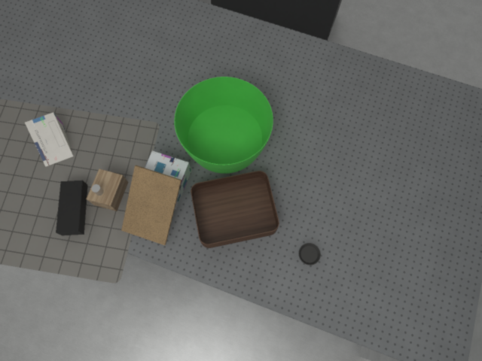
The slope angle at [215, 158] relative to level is 0°.
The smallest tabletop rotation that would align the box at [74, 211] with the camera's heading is 5°.
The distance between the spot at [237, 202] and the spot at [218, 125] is 224 millimeters.
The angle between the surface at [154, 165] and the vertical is 90°.
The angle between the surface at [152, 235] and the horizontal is 34°.
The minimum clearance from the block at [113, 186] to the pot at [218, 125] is 162 millimeters.
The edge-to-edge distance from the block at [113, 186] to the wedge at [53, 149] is 107 millimeters.
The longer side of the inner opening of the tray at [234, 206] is 189 millimeters.
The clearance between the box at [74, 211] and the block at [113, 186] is 19 millimeters.
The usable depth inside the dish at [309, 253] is 6 millimeters.
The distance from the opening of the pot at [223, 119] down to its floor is 107 millimeters.
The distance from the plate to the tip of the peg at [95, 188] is 27 millimeters.
